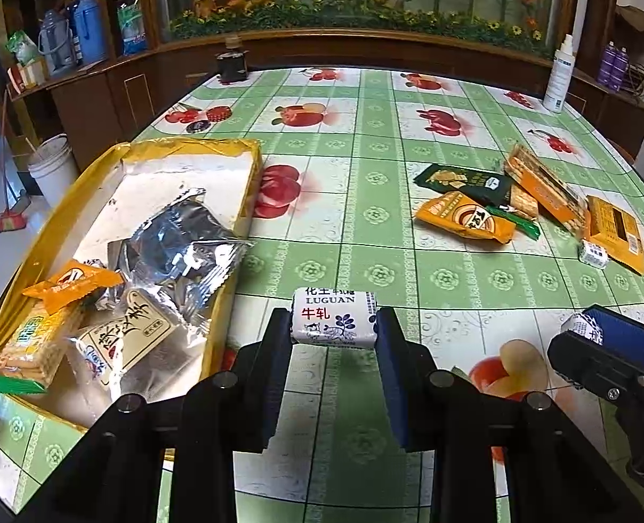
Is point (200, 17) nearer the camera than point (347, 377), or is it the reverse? Point (347, 377) is closest.
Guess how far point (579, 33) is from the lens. Close to 84.6 cm.
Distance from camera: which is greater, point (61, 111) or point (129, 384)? Point (61, 111) is more distant.
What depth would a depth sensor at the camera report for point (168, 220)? I'd say 21.2 cm.
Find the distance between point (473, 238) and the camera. Depth: 24.5 cm.
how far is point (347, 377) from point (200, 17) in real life I'd say 147.1 cm.
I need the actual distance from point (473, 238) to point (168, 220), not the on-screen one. Straight line: 23.2 cm.
